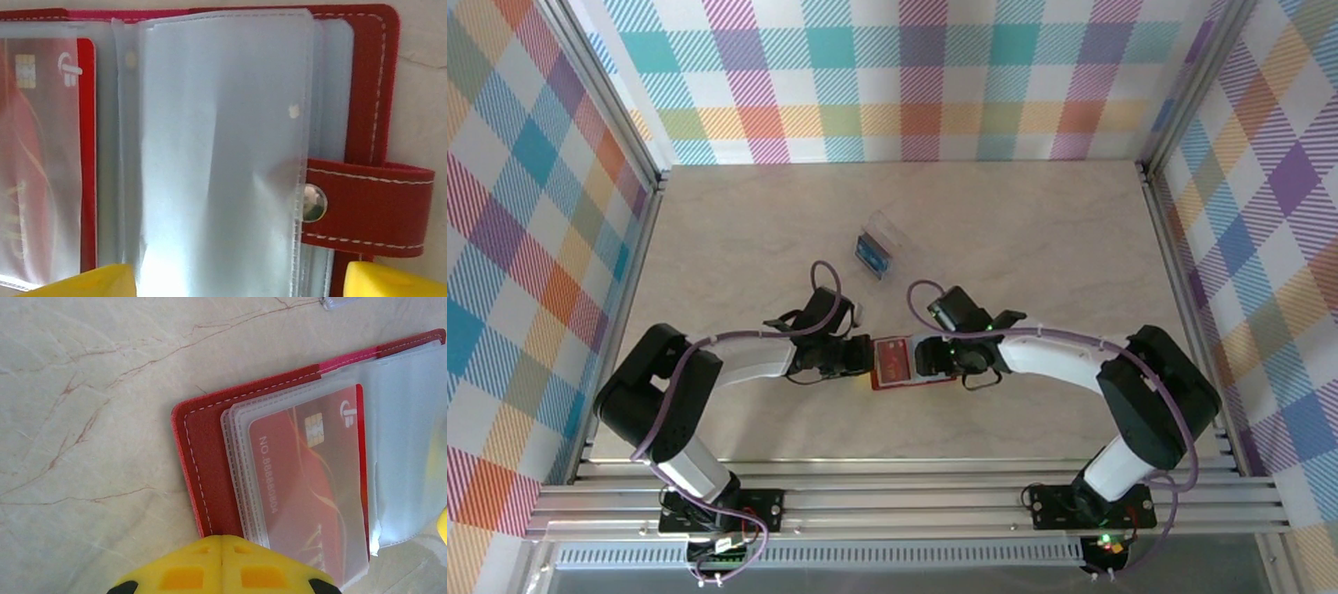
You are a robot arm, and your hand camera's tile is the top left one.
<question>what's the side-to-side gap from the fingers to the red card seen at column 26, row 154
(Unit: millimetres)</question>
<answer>72 millimetres to the left.</answer>
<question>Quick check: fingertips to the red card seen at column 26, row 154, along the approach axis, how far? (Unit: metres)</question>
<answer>About 0.041 metres.</answer>
